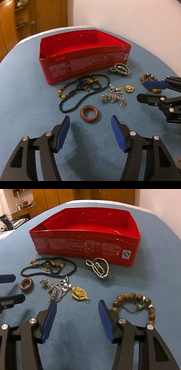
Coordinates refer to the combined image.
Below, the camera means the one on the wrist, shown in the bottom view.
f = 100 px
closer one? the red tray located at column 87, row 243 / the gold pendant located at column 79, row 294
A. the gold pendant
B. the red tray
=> A
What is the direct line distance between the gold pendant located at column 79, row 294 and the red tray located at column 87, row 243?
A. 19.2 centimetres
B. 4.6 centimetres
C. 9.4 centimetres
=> C
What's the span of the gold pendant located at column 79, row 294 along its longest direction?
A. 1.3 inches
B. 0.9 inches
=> A
